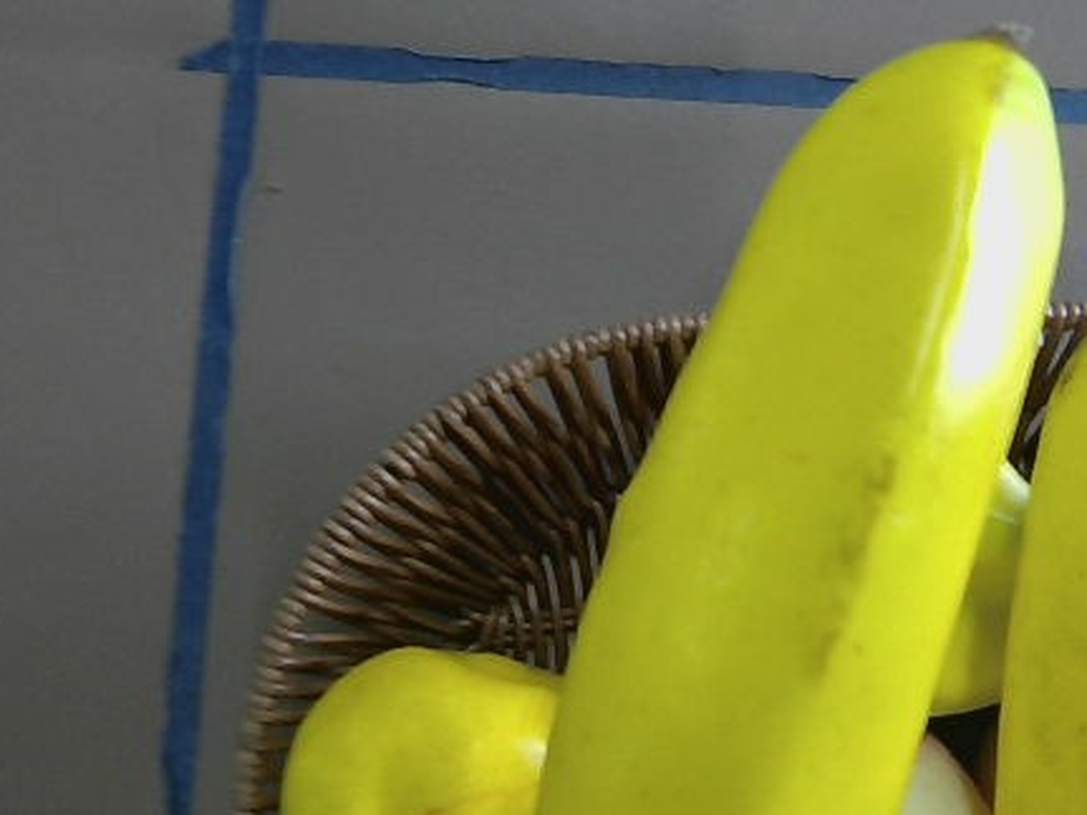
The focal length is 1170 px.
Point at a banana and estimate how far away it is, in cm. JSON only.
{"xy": [803, 510], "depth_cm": 11.2}
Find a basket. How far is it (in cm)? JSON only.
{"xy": [465, 541], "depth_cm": 29.2}
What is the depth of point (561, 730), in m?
0.125
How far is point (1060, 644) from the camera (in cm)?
22.3
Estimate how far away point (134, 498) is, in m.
0.316
